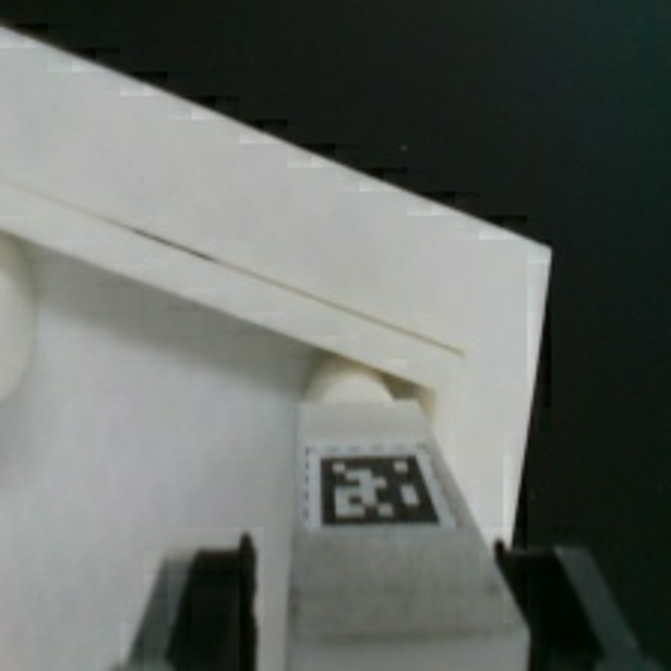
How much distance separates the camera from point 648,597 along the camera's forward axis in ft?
0.566

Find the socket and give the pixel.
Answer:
(360,384)

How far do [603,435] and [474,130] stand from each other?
76mm

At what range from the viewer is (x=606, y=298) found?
16.2 centimetres

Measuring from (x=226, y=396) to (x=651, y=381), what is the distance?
0.146 meters

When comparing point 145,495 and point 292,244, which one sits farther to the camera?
point 145,495

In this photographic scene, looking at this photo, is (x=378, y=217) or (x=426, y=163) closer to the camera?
(x=378, y=217)

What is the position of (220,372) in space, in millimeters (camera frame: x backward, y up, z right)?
(-151, -8, -38)

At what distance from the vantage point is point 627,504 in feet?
0.554

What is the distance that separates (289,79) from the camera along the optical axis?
0.148 metres

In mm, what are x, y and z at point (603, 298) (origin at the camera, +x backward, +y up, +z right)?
(-162, 6, 90)

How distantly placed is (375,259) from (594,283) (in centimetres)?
8.5

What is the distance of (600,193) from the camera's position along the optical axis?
15.9 centimetres

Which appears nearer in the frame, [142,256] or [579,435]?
[142,256]

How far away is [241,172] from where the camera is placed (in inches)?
4.76

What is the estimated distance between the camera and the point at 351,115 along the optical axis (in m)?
0.150

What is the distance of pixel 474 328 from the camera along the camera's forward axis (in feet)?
0.425

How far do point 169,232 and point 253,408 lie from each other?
0.046 m
